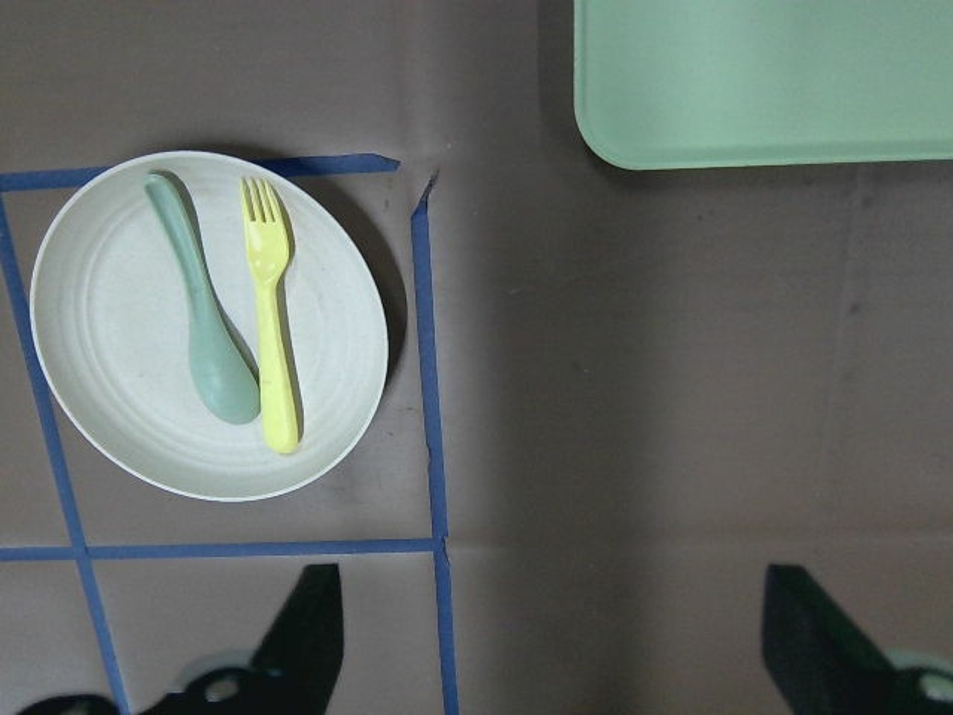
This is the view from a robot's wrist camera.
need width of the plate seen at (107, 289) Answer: 20.1 centimeters
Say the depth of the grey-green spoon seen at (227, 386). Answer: 40.6 centimeters
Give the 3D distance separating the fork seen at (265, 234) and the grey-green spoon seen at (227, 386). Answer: 9.5 centimeters
